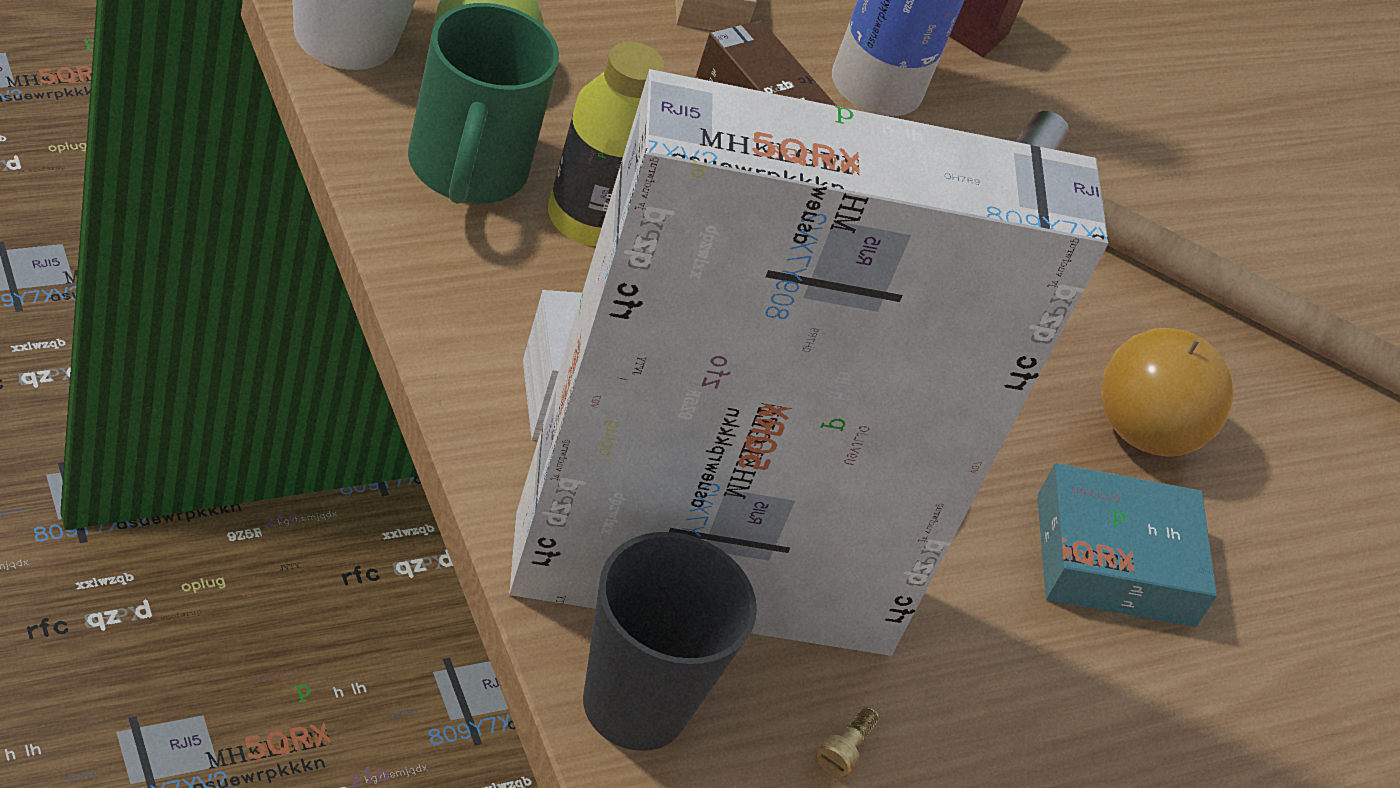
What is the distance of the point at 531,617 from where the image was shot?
1148mm

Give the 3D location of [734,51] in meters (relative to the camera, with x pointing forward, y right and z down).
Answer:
(1.330, 0.019, -0.193)

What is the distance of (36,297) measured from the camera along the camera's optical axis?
2362 millimetres

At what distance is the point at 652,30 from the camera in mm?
1464

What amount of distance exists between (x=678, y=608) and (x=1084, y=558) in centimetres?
23.5

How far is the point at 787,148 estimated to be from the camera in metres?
0.959

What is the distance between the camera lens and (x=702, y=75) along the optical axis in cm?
135.5

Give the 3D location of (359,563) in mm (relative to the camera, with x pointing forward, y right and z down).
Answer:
(2244, -323, 161)

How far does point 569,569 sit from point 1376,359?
21.18 inches

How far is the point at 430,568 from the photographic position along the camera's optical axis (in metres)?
2.260

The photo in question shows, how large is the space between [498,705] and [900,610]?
1.073m

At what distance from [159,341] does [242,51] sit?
13.01 inches

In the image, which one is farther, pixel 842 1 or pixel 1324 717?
pixel 842 1

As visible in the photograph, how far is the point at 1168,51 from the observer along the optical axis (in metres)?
1.580

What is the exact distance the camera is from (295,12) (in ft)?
4.471

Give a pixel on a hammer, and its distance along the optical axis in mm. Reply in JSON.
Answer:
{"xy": [1233, 280], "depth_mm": 1405}

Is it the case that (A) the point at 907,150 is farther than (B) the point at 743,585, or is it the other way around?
(B) the point at 743,585

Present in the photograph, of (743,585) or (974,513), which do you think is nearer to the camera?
(743,585)

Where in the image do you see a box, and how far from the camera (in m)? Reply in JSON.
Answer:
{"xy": [802, 350], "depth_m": 1.020}
